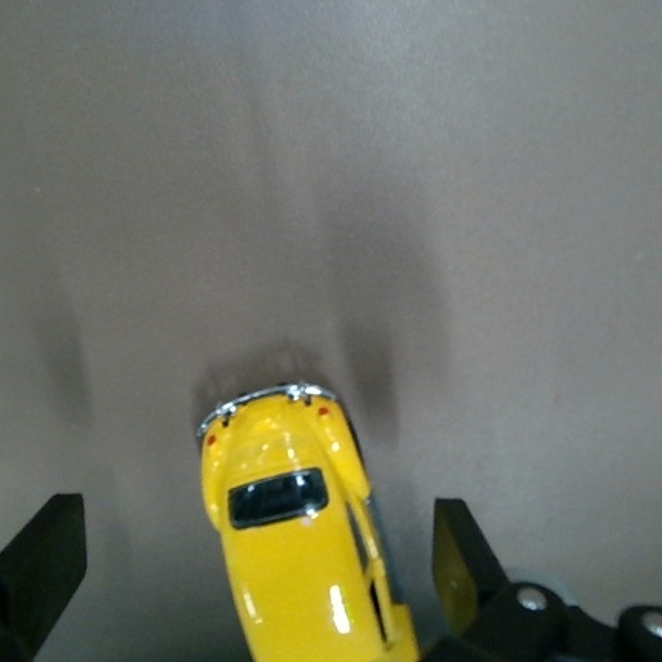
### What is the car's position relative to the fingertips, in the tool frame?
Right by 6 mm, up by 16 mm and back by 17 mm.

